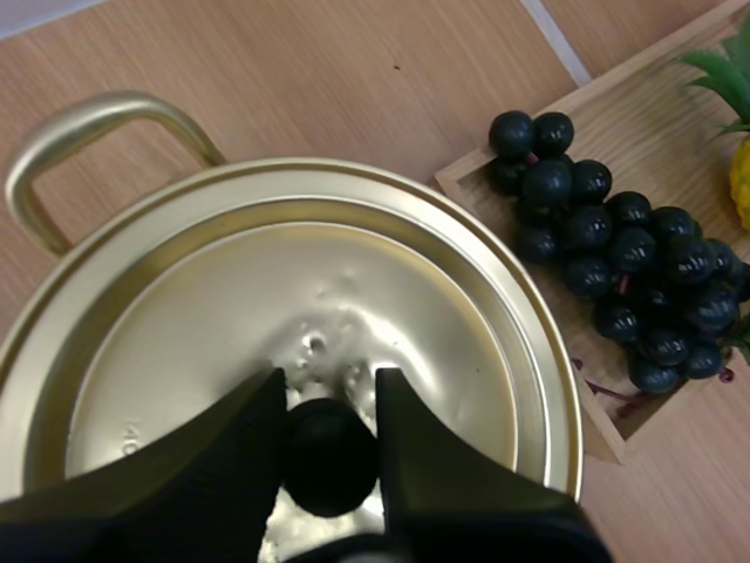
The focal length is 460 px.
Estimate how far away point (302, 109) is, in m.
0.221
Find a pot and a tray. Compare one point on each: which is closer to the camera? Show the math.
Pot: at (332, 270), depth ≈ 14.3 cm
Tray: at (649, 126), depth ≈ 26.4 cm
Compare the depths: 14.3 < 26.4
Answer: pot
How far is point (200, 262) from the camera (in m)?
0.133
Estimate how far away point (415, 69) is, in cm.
24.0
